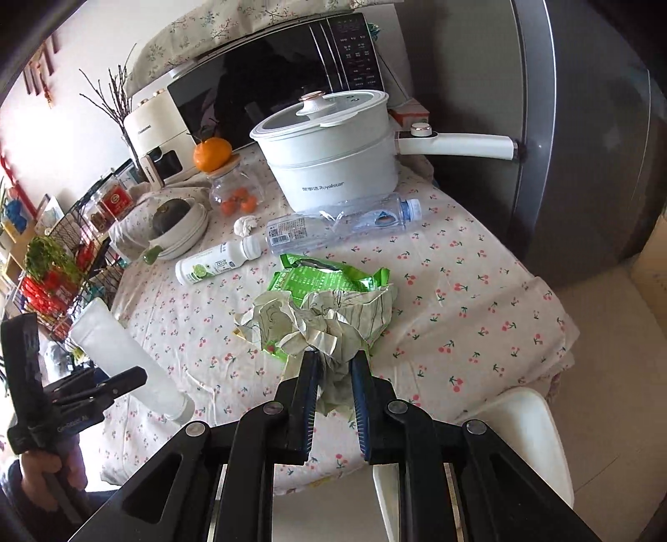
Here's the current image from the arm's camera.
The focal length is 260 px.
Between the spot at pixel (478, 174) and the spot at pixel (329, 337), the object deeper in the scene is the spot at pixel (478, 174).
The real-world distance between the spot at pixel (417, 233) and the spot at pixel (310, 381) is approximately 32 cm.
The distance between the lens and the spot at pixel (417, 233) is 35 cm.
